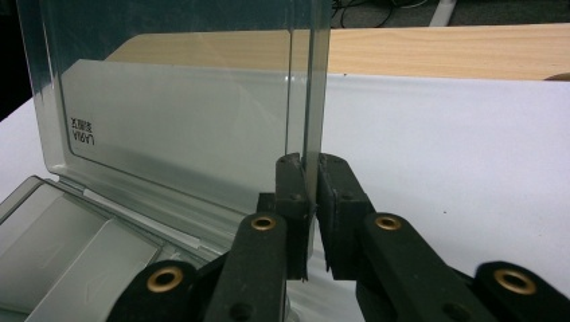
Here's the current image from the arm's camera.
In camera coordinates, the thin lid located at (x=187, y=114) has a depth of 0.149 m.
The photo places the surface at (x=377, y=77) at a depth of 0.214 m.
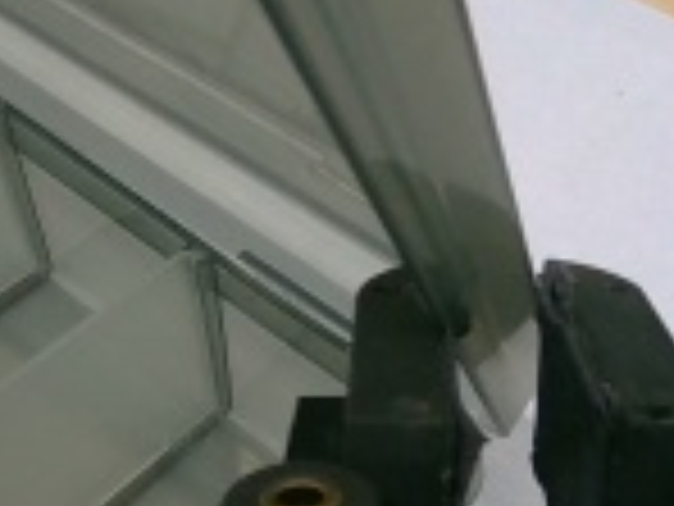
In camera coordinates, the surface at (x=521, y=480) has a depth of 0.165 m.
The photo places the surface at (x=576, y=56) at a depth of 0.249 m.
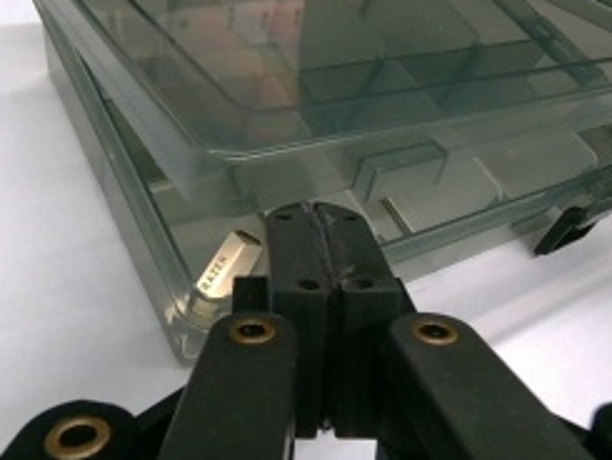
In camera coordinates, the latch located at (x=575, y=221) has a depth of 0.197 m.
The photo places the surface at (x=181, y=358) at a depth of 0.146 m.
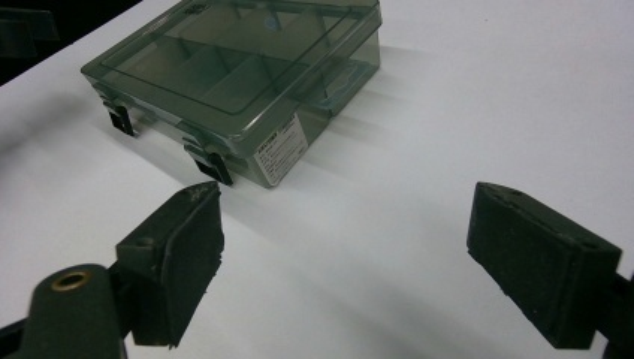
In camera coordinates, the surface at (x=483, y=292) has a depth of 0.128 m.
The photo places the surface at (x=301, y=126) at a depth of 0.185 m.
